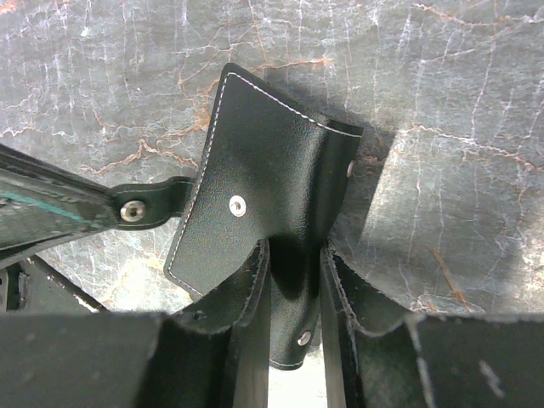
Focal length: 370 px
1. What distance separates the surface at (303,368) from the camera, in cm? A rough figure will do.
17 cm
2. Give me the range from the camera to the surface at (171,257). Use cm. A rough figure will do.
18 cm
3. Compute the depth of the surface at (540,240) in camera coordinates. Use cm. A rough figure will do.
11 cm
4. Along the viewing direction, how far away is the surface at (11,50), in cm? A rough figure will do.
27 cm
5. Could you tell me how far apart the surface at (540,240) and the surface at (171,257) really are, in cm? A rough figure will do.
15 cm
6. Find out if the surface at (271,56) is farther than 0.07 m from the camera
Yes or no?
Yes
